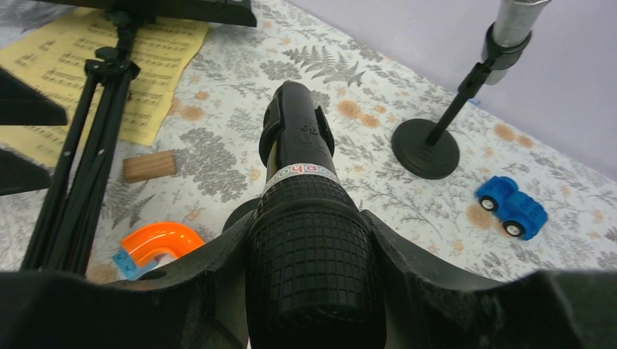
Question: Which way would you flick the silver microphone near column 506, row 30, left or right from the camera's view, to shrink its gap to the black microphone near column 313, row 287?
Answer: Left.

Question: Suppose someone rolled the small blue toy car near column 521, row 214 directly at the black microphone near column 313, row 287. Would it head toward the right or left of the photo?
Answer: Left.

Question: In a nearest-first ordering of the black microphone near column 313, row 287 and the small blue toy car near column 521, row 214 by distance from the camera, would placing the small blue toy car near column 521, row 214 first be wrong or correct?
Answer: Wrong.

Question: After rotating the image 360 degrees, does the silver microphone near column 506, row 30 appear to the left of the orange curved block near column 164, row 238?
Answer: No.

